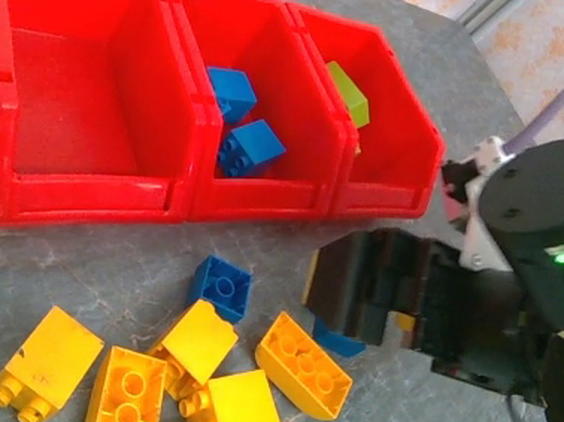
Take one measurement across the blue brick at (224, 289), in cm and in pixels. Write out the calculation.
Actual size ≈ 3.8 cm
Edges: (192, 276), (249, 300)
Size in pixels = √((249 − 192)² + (300 − 276)²) = 62 px
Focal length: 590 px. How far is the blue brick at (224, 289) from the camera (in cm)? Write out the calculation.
Depth = focal length × actual size ÷ size in pixels = 590 × 3.8 ÷ 62 = 36.2 cm
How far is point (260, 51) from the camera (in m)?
0.501
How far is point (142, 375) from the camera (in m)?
0.305
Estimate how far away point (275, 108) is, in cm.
48.2
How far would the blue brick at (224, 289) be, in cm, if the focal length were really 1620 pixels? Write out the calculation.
Depth = focal length × actual size ÷ size in pixels = 1620 × 3.8 ÷ 62 = 99.3 cm
